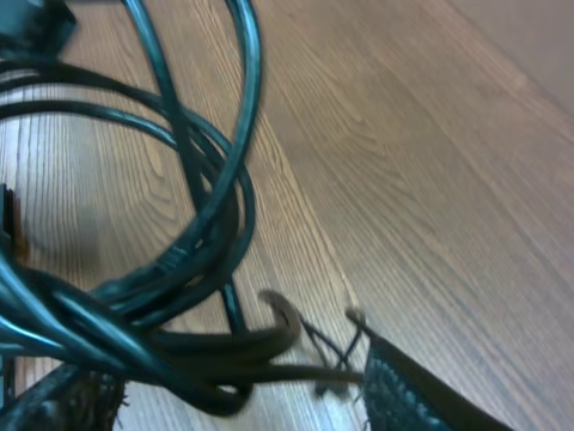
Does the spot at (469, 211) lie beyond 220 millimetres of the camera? yes
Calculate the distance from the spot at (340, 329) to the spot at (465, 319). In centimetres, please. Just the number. 12.9
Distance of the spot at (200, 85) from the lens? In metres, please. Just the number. 0.593
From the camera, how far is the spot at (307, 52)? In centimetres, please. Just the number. 62.6
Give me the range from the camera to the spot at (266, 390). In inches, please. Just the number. 14.9
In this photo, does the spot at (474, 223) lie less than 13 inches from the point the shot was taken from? no
